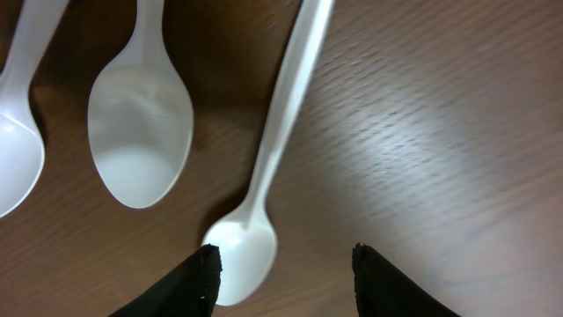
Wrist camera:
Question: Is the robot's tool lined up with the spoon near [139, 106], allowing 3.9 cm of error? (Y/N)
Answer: N.

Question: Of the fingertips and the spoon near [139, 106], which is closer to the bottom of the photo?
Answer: The fingertips.

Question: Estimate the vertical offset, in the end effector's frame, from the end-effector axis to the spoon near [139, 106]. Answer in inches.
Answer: 1.6 up

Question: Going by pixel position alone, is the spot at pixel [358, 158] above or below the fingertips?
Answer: Above.

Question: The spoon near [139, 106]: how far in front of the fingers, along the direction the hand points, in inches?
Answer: 1.5

